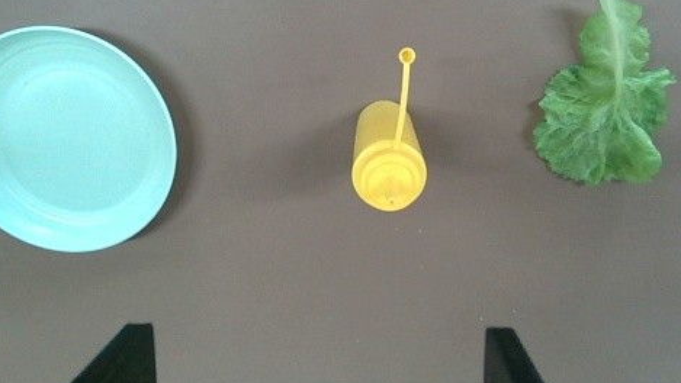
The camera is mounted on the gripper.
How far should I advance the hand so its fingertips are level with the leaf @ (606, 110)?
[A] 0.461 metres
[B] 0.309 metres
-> [B]
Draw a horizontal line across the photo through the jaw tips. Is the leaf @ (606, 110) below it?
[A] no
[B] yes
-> [A]
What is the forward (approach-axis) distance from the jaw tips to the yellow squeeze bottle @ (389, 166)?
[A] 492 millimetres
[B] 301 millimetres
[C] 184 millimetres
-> [C]
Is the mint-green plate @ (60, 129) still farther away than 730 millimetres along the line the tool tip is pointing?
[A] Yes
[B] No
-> [B]
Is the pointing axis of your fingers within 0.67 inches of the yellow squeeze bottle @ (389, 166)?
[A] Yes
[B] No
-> [B]
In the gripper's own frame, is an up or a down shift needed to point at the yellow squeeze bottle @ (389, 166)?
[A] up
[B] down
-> [A]
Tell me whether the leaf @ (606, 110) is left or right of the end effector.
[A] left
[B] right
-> [B]
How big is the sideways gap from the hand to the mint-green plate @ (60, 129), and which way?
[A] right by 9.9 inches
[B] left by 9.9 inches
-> [B]
